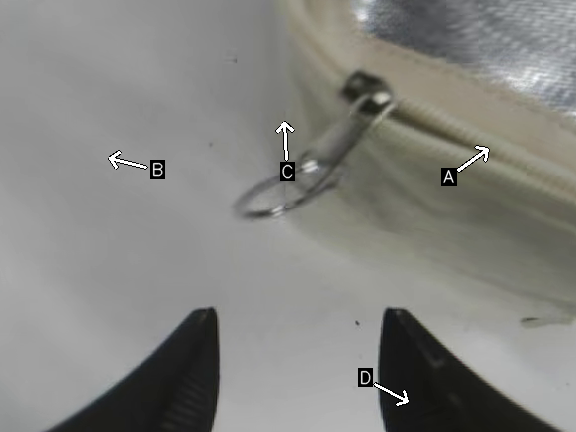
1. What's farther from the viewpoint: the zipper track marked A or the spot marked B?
I think the spot marked B.
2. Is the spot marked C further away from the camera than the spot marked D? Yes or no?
yes
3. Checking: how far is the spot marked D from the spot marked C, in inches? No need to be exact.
They're about 8 in apart.
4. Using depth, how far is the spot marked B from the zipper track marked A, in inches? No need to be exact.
About 8 in apart.
